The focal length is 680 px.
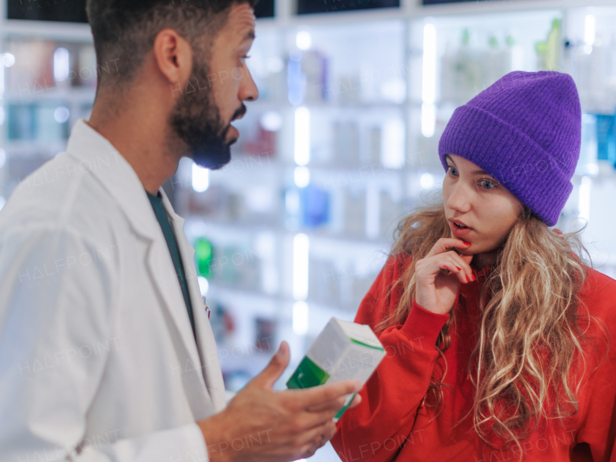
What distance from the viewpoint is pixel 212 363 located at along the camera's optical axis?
1.34m

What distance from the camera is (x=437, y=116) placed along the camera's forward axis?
3809mm

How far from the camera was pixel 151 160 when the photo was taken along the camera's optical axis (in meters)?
1.30

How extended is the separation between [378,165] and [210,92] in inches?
108

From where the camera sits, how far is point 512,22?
3.64 meters

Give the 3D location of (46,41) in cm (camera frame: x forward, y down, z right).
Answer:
(517, -144, -198)

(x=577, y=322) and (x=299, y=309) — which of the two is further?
(x=299, y=309)

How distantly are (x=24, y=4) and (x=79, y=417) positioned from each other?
4.48m

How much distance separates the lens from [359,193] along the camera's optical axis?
4.18m

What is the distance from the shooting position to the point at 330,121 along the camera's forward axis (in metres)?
4.52

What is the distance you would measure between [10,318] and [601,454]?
4.18 ft

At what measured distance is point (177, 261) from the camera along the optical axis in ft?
4.78

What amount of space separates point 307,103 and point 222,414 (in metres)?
3.34

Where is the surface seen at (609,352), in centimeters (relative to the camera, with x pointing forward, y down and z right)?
(152, 27, 68)

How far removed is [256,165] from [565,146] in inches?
130

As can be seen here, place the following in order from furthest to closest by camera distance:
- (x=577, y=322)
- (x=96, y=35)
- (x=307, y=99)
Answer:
(x=307, y=99) > (x=577, y=322) > (x=96, y=35)

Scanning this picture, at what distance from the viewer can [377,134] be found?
4054mm

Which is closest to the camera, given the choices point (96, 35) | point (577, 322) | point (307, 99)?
point (96, 35)

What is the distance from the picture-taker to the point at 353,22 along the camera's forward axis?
3927mm

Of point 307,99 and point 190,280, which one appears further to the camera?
point 307,99

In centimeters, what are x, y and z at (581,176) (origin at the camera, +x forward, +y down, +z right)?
(312, -25, 127)

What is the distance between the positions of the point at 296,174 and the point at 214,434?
3363 millimetres

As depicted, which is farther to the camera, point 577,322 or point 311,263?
point 311,263
